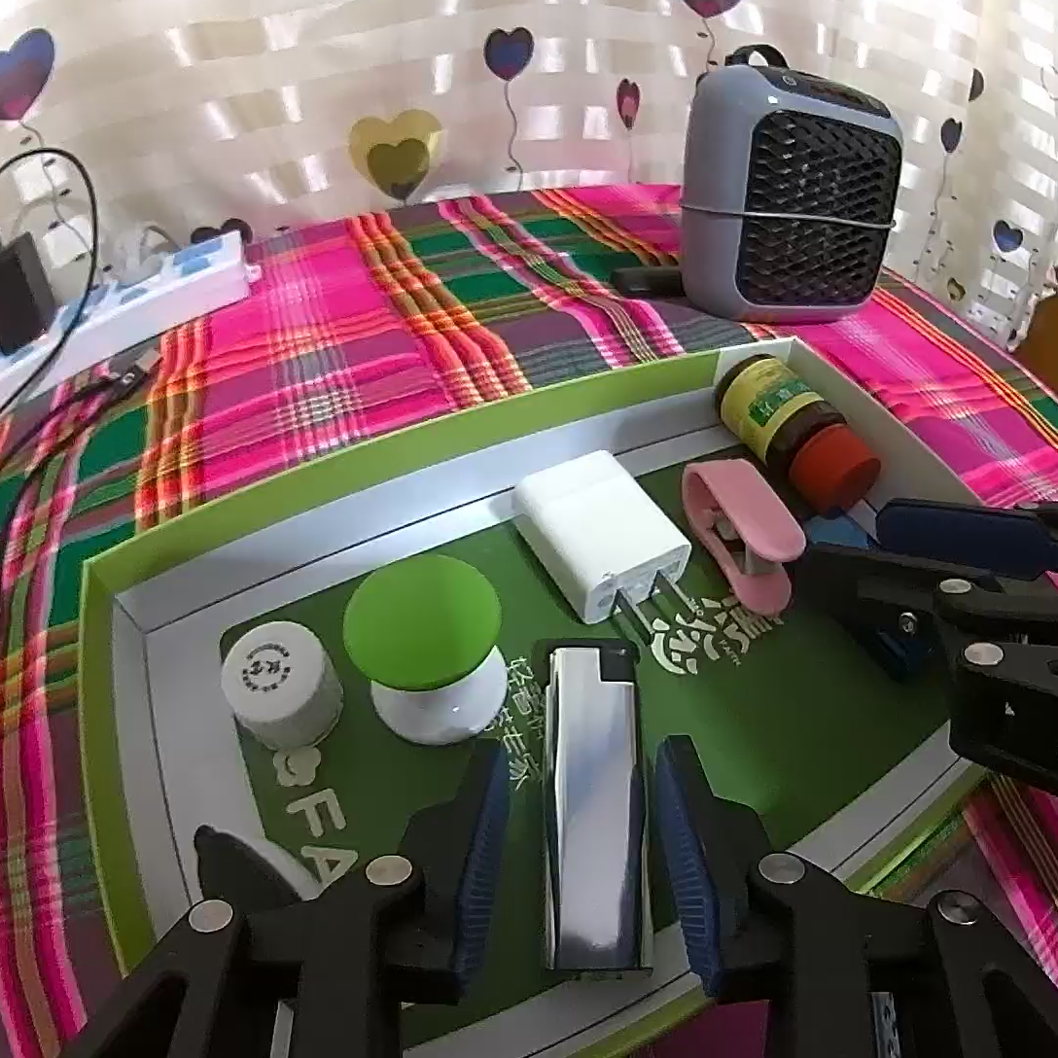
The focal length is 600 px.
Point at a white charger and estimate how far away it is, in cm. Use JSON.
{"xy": [603, 534], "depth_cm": 14.9}
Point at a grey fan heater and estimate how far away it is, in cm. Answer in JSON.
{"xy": [793, 203], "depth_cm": 20.8}
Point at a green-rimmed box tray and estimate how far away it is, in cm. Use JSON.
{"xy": [122, 563], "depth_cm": 12.4}
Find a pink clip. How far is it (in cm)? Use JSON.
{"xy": [741, 524], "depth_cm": 15.0}
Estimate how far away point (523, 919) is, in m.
0.112
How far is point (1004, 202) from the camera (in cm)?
51.8
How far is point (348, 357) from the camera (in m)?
0.227
